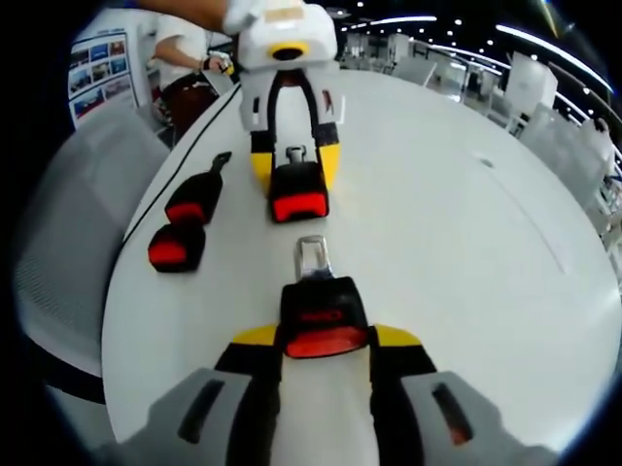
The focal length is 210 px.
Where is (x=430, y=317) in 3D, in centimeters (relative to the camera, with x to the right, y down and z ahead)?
(8.2, 5.9, 12.7)

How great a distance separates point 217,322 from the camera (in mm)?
127

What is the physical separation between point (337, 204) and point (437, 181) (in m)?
0.148

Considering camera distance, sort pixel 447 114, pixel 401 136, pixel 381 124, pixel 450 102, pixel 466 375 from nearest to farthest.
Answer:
1. pixel 466 375
2. pixel 401 136
3. pixel 381 124
4. pixel 447 114
5. pixel 450 102

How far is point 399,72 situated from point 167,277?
1834mm

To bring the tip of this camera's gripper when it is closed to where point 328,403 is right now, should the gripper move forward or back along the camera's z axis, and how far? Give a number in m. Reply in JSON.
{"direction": "back", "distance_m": 0.030}

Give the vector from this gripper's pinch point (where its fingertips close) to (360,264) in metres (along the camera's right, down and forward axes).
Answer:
(0.028, -0.041, 0.032)

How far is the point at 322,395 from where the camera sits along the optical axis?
0.099m

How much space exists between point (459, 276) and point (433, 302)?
0.040m

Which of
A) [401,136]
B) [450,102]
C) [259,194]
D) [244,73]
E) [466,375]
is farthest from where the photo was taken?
[450,102]

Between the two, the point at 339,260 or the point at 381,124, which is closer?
the point at 339,260

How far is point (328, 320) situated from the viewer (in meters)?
0.105

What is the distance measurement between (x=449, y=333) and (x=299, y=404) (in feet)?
0.379

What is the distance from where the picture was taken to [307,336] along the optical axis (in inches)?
3.95

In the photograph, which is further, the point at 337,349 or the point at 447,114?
the point at 447,114

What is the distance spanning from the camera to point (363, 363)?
11.1 cm

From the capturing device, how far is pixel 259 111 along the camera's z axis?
156mm

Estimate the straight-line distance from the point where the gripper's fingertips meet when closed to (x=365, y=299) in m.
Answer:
0.037

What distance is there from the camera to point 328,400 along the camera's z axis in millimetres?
96

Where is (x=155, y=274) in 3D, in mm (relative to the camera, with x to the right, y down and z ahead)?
(-157, 35, 150)

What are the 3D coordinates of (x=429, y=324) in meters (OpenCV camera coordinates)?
(0.080, 0.063, 0.124)

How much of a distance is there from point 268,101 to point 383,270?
7.03 inches

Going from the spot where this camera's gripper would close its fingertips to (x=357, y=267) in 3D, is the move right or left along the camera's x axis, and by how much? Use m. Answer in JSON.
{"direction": "right", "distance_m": 0.026}

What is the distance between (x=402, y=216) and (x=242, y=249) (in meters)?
0.154

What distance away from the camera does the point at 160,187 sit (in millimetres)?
243

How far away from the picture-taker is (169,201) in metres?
0.168
